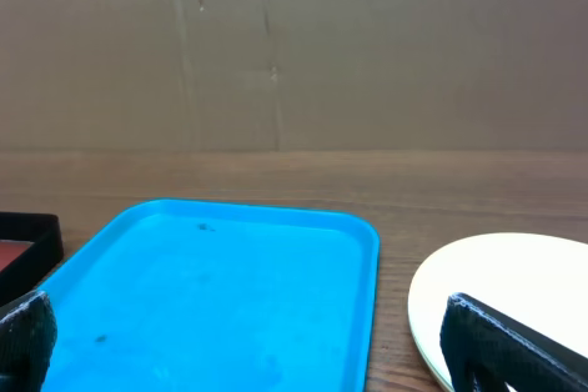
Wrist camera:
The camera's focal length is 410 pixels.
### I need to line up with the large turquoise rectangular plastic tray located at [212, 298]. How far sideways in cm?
3.0 cm left

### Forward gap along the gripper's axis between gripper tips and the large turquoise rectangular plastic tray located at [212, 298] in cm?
20.2 cm

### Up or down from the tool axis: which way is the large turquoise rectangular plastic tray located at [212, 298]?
down

